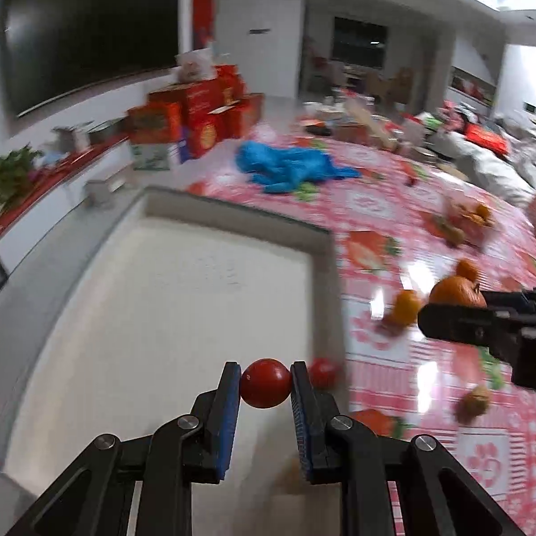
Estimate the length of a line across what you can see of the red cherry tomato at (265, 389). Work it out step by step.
True size ≈ 2.2 cm
Opposite edges: (265, 358), (265, 408)
Size in the image = 408 - 358 = 50 px
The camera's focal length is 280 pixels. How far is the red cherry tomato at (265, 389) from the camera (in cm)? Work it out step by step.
Depth = focal length * true size / size in the image = 280 * 2.2 / 50 = 12.3 cm
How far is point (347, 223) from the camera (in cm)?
35.6
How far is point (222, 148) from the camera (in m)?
1.961
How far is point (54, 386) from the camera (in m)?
0.146
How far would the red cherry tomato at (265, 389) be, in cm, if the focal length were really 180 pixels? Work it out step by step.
Depth = focal length * true size / size in the image = 180 * 2.2 / 50 = 7.9 cm
